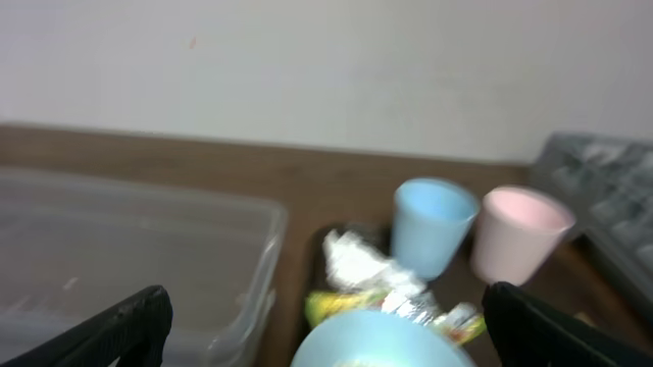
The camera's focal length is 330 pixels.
**Question:** The blue cup seen at (x=436, y=210) doesn't move. Which way, right or left, does the pink cup seen at (x=534, y=230) need to travel in the image to reach it?
**Answer:** left

**Question:** The pink cup seen at (x=534, y=230) remains still. In the picture, must the blue plate seen at (x=370, y=336) travel down or up to get to it?
**Answer:** up

**Question:** Can you tell me if the pink cup seen at (x=534, y=230) is narrow enough for a gripper that opens to 0.1m? Reply YES or NO.
**Answer:** YES

**Question:** Moving the pink cup seen at (x=534, y=230) horizontally to reach the blue plate seen at (x=370, y=336): right or left?
**Answer:** left

**Question:** relative to the camera, is the blue cup seen at (x=436, y=210) farther or closer than the blue plate seen at (x=370, y=336)?
**Answer:** farther

**Question:** As the frame is displayed, does the blue cup seen at (x=436, y=210) sit down or up from the blue plate seen at (x=370, y=336)?
**Answer:** up

